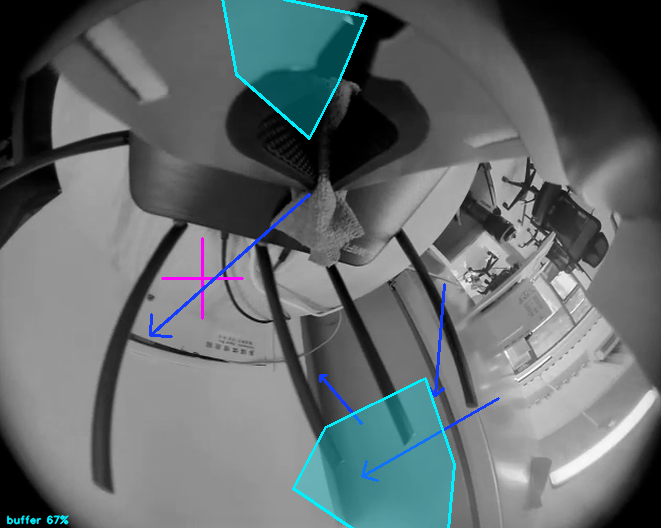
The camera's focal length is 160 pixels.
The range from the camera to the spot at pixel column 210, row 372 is 22.0 cm.
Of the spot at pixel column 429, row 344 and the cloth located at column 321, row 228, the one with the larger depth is the spot at pixel column 429, row 344.
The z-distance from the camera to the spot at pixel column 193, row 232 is 15.1 cm.
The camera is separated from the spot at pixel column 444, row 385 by 20.1 cm.
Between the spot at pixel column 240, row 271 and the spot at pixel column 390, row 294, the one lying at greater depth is the spot at pixel column 390, row 294.
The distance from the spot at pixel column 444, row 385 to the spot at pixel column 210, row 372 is 42.2 cm.
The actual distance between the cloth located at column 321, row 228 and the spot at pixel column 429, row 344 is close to 29.5 cm.
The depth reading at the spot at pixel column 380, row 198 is 13.1 cm.
